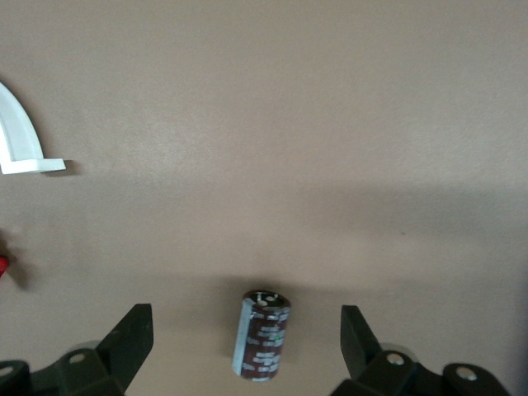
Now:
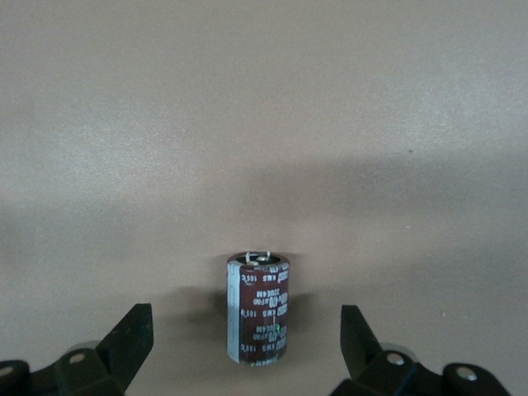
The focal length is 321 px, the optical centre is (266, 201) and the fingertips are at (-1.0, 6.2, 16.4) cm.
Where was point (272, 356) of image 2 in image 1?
[266, 376]
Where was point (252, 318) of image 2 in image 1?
[255, 345]
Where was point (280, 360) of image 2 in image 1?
[271, 377]
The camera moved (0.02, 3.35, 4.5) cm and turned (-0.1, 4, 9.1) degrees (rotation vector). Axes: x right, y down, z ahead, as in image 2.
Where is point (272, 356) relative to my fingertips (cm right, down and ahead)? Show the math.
Match in image 1: (266, 376)
Lens distortion: small
Corrected for the turn = (266, 376) rotated by (0.1, -4, -9.1) degrees = (271, 375)
Shift in y = 375 − 356 = 19 px
Pixels from centre = 375 − 201 = 174 px
Depth = (focal length × move down − pixels from centre × move ahead) ÷ shift = (321 × 3.35 − 174 × 4.5) ÷ 19 = (1075.35 − 783) ÷ 19 = 292.35 ÷ 19 = 15.4 cm
Right of the camera = (x − centre x) × depth ÷ focal length = (272 − 266) × 15.4 ÷ 321 = 0.3 cm
Down from the camera = (y − centre y) × depth ÷ focal length = (356 − 201) × 15.4 ÷ 321 = 7.4 cm
From the fingertips = (right, down, depth) − fingertips = (0.3, 7.4, 15.4) − (-1.0, 6.2, 16.4) = (1.3, 1.2, -1.0) cm
Would the fingertips close on that exact spot? maybe
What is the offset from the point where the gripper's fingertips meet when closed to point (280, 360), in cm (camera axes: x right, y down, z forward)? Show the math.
Match in image 1: (271, 377)
Lens distortion: small, but the parallax is too slight for a reliable depth
Estimated depth ≈ 17.6 cm
Right of the camera = (x − centre x) × depth ÷ focal length = (280 − 266) × 17.6 ÷ 321 = 0.8 cm
Down from the camera = (y − centre y) × depth ÷ focal length = (360 − 201) × 17.6 ÷ 321 = 8.7 cm
From the fingertips = (right, down, depth) − fingertips = (0.8, 8.7, 17.6) − (-1.0, 6.2, 16.4) = (1.8, 2.5, 1.2) cm
Would the fingertips close on that exact spot? no
